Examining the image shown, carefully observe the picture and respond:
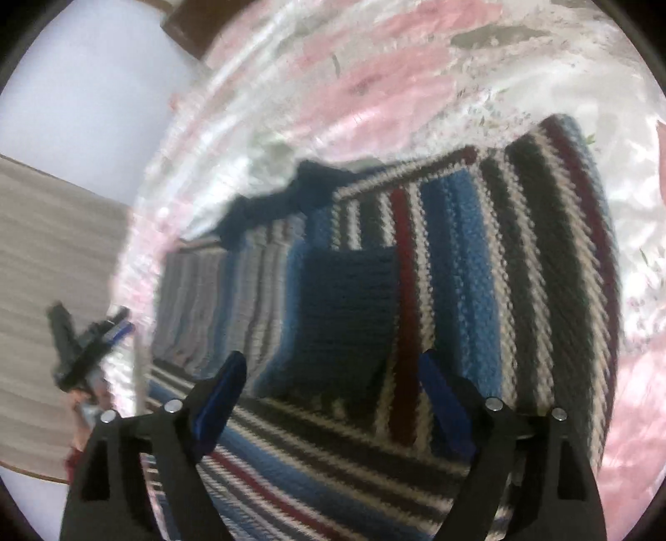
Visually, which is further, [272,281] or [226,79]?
[226,79]

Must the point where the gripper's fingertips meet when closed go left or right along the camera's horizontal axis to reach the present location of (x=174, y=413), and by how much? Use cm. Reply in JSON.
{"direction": "left", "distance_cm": 5.3}

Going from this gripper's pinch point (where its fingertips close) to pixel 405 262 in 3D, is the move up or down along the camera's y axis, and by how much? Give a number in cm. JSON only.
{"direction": "up", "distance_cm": 4.9}

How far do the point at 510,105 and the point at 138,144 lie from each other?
1.938 meters

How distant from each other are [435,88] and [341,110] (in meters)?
0.111

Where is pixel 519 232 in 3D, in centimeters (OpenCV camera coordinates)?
(9.4, -2.5, 10.1)

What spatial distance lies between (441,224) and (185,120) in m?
0.972

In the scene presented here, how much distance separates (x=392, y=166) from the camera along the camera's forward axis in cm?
17.3

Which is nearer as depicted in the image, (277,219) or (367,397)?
(367,397)

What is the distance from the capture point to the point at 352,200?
185 mm

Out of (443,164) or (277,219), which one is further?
(277,219)

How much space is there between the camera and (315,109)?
0.265m

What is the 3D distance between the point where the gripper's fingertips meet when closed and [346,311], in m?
0.036

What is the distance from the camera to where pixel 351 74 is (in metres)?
0.243

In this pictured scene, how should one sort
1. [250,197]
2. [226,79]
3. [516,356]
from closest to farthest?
1. [516,356]
2. [250,197]
3. [226,79]

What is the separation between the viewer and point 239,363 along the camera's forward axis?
0.344 feet

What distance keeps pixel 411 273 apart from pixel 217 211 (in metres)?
0.302

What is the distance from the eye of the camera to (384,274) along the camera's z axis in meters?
0.150

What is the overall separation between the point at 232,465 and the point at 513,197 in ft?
1.007

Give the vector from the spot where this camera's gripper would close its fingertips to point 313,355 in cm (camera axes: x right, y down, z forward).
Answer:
(-1.3, 1.1, 3.3)

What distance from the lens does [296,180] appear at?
23.9 centimetres

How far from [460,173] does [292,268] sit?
0.140m

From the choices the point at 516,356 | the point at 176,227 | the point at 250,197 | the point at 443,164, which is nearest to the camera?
the point at 516,356

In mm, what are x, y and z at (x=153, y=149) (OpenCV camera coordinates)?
(-1232, -924, 1258)

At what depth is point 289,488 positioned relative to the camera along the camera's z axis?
14.8cm

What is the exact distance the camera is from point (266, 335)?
0.693 ft

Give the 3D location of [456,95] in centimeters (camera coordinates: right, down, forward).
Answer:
(10.2, -15.5, 14.8)
